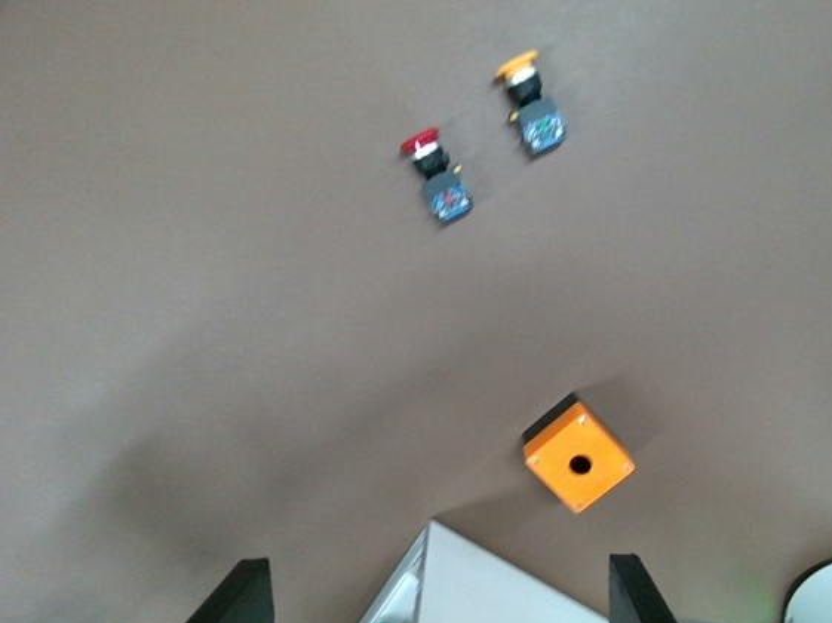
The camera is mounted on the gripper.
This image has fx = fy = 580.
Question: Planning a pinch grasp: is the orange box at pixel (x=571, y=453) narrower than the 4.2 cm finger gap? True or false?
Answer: False.

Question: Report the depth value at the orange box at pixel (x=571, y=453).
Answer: 53.6 cm.

